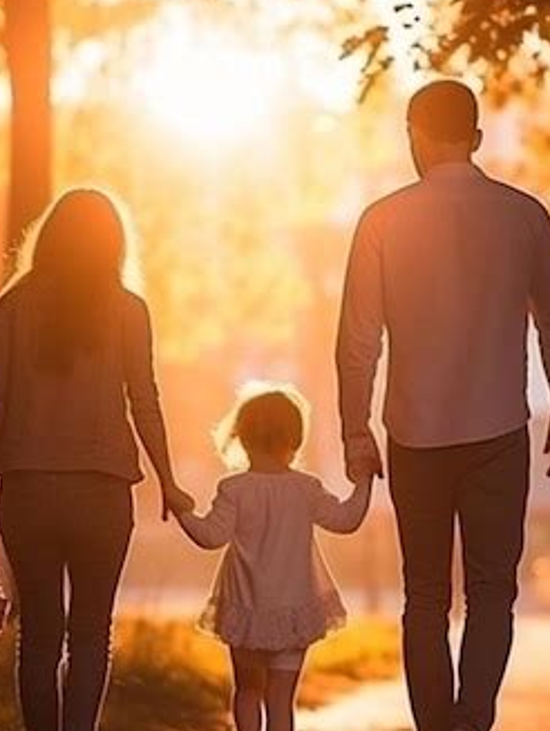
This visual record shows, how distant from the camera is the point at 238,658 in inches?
453

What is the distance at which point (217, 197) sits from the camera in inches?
1360

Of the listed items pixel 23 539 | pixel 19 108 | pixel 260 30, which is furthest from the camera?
pixel 260 30

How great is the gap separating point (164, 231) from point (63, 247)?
22.2 m

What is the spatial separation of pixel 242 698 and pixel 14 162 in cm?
1093

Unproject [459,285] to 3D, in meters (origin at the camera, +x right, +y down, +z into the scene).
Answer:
(0.56, -0.25, 11.24)

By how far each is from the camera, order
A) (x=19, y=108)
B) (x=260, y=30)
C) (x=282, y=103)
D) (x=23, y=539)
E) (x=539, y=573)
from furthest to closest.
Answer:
(x=539, y=573)
(x=282, y=103)
(x=260, y=30)
(x=19, y=108)
(x=23, y=539)

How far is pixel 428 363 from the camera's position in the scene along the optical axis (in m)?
11.2

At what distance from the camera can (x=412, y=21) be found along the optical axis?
1453 cm

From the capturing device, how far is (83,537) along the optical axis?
11.0 m

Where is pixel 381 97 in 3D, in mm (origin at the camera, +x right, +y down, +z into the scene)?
(776, -1960, 26862)

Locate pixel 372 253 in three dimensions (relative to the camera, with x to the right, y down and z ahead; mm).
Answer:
(300, -344, 11325)

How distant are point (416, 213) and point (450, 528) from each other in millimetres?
989

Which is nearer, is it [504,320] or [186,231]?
[504,320]

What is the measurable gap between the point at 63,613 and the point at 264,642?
63cm

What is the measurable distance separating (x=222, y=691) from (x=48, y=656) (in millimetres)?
7896

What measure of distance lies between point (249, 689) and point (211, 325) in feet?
76.6

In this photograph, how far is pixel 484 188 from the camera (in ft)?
37.1

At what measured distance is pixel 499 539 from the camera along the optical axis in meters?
11.0

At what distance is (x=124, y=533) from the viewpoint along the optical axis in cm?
1106

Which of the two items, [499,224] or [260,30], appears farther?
[260,30]

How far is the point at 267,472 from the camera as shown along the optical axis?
455 inches

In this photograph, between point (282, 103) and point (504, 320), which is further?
point (282, 103)
